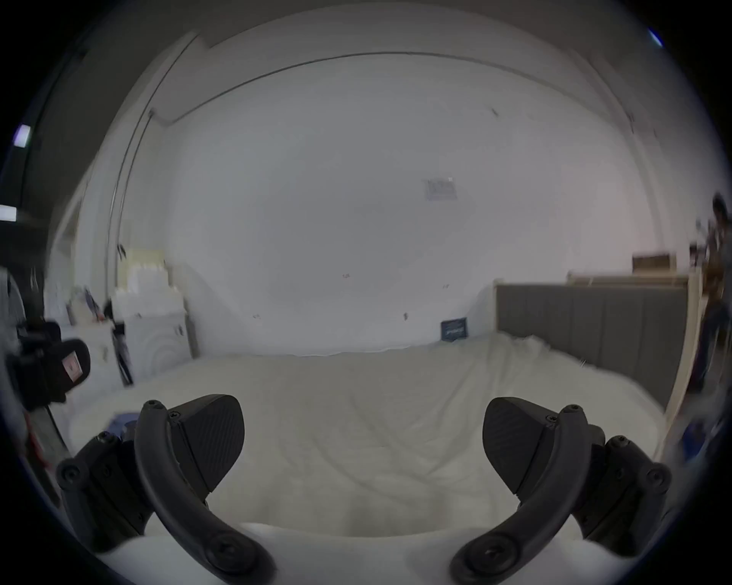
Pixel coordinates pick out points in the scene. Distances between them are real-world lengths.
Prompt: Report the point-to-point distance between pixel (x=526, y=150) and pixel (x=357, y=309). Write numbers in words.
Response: one hundred ninety-one centimetres

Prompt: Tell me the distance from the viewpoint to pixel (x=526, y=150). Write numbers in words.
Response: one hundred twenty-two centimetres

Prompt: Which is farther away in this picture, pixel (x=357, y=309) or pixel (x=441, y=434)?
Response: pixel (x=357, y=309)

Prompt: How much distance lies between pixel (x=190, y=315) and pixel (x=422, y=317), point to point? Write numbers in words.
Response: one hundred seventy-six centimetres

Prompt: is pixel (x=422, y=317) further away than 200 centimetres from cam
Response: nope

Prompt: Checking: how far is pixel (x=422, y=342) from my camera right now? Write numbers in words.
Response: one hundred thirty centimetres

